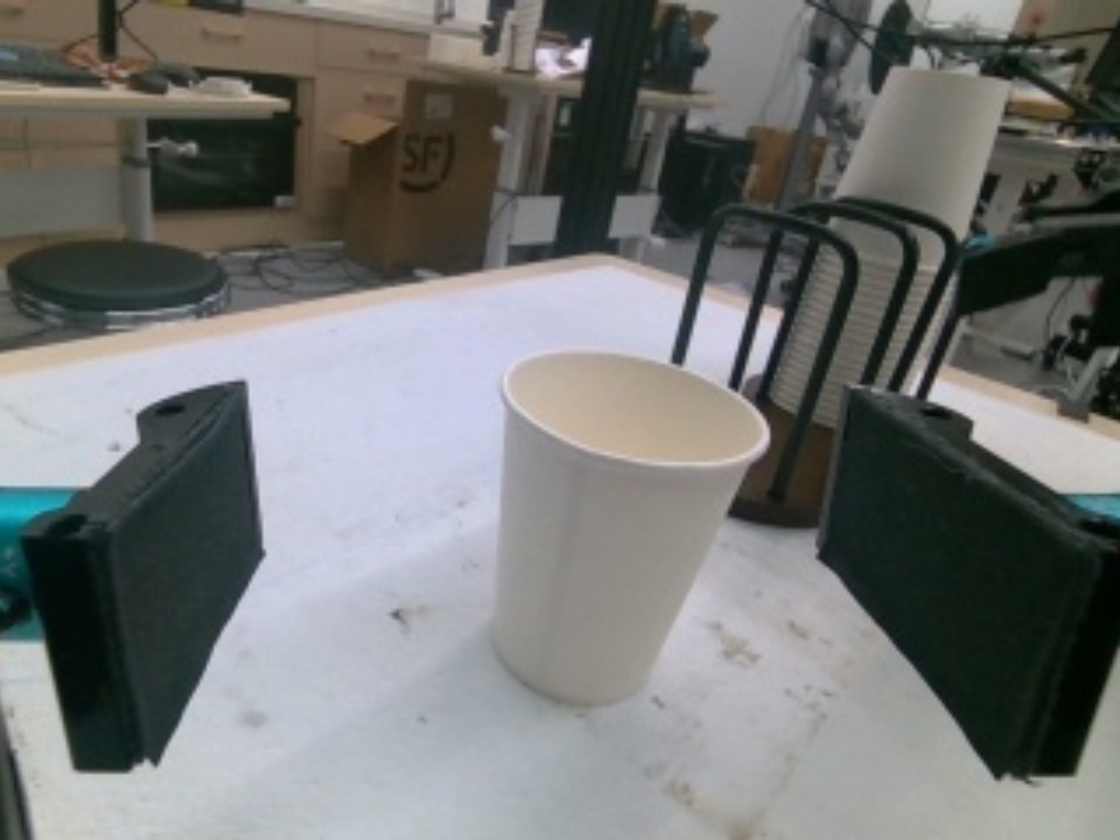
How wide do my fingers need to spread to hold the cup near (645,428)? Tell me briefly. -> The width of the cup near (645,428) is 5.8 cm.
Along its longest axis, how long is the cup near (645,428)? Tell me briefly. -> End to end, the cup near (645,428) spans about 10.5 cm.
